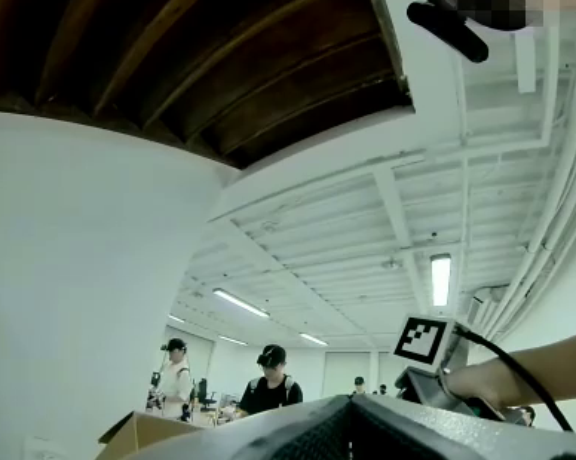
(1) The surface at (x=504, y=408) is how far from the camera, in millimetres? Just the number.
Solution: 101
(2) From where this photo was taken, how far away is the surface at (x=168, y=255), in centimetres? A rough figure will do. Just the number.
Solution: 140
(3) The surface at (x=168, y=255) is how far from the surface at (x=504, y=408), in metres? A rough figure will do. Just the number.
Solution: 1.61
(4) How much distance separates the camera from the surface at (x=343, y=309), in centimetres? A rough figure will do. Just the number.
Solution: 391
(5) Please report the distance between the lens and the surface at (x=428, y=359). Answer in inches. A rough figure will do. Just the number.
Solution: 7
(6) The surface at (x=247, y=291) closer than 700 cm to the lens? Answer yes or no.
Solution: Yes.
